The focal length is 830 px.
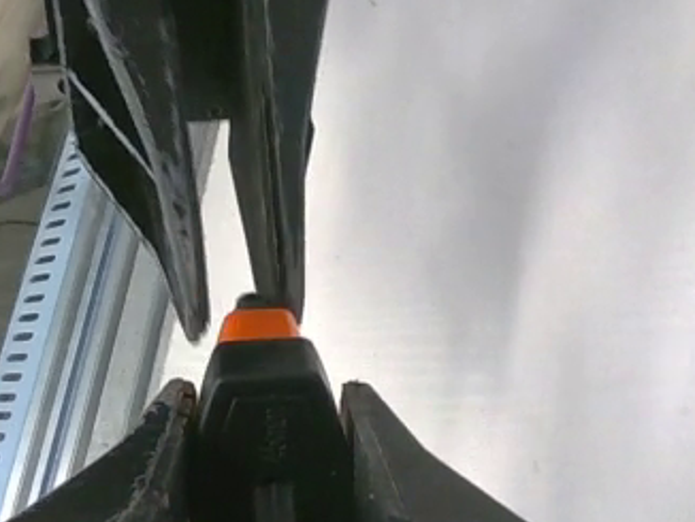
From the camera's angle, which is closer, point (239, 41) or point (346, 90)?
point (239, 41)

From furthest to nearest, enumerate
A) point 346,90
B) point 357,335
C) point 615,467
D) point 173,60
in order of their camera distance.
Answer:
point 346,90 > point 357,335 > point 615,467 > point 173,60

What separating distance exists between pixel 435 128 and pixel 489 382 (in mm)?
109

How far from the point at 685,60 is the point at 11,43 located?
0.795m

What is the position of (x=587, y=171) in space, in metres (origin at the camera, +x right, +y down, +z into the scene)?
(0.081, -0.030, 0.292)

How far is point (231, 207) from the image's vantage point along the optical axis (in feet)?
1.237

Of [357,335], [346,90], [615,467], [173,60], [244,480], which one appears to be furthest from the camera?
[346,90]

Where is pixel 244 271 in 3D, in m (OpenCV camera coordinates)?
(-0.045, 0.005, 0.356)

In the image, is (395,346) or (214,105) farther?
(395,346)

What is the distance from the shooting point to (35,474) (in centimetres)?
38.0

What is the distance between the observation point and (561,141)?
0.991 feet

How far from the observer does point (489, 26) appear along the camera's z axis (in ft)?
1.126

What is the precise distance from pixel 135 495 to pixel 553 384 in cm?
19.7

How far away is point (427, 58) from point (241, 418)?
267 mm

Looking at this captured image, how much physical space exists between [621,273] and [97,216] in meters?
0.274

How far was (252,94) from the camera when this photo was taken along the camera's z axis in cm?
18.3

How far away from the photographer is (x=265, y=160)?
18.4 centimetres

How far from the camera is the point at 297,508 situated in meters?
0.114

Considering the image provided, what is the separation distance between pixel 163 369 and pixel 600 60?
21.6 cm

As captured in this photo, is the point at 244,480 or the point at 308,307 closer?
the point at 244,480

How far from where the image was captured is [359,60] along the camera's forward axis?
1.225 ft

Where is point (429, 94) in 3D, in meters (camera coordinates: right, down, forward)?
(0.033, -0.067, 0.344)

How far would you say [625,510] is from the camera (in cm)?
23.9
